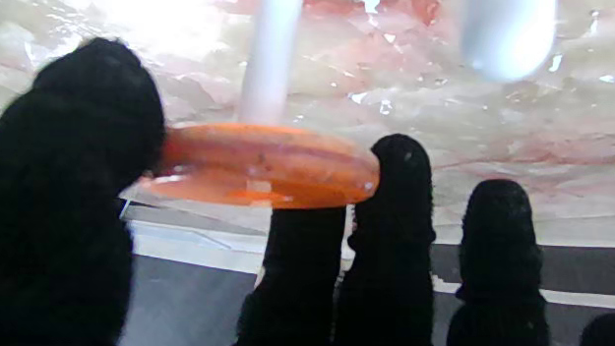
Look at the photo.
viewer distance to the surface at column 398, row 41: 26.2 centimetres
the surface at column 385, row 244 vs the surface at column 325, row 40 nearer camera: the surface at column 385, row 244
3D distance between the surface at column 584, row 113 and the surface at column 579, row 134: 3.4 centimetres
the surface at column 579, row 134 z-depth: 33.8 centimetres
the surface at column 362, row 304 depth from viewpoint: 13.0 centimetres
depth of the surface at column 584, row 113: 30.8 centimetres
estimated 3D distance, the surface at column 325, row 40 to the surface at column 385, row 244: 16.3 centimetres
